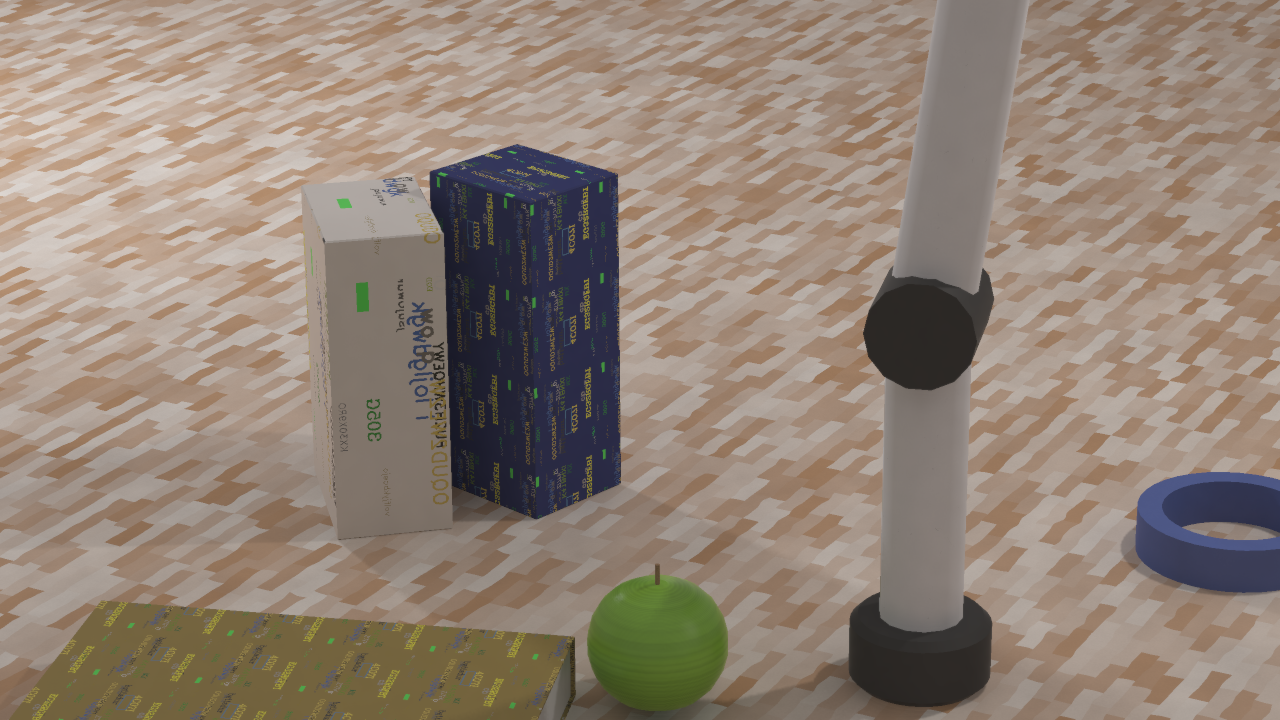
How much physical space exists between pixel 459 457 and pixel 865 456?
235mm

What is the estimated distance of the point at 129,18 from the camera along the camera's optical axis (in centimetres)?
271.0

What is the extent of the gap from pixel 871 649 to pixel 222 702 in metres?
0.311

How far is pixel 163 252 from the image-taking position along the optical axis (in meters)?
2.155

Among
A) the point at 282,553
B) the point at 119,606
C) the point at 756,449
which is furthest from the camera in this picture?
the point at 756,449

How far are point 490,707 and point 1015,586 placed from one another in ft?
1.080

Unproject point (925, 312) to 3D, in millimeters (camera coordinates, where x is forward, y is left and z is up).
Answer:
(1464, -131, 22)

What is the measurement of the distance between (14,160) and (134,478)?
61.3 cm

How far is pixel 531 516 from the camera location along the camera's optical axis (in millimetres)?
1744

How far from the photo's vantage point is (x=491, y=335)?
67.96 inches

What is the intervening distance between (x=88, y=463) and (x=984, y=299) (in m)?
0.585

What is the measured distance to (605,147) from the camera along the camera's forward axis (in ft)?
7.762

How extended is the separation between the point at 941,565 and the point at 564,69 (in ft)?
3.632

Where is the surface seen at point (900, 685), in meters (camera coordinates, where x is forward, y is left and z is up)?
(1.530, -0.125, -0.157)

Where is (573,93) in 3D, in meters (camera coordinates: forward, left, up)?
(2.496, 0.052, 0.209)

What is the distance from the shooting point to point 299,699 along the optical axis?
4.852ft

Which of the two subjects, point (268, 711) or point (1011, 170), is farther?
point (1011, 170)

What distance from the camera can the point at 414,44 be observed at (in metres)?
2.629

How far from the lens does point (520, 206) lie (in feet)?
5.515

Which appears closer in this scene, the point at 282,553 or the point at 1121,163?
the point at 282,553

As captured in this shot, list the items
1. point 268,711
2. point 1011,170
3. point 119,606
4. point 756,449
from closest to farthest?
point 268,711
point 119,606
point 756,449
point 1011,170

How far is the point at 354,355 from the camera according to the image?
1.683 metres

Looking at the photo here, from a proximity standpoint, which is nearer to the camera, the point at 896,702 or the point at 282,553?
the point at 896,702
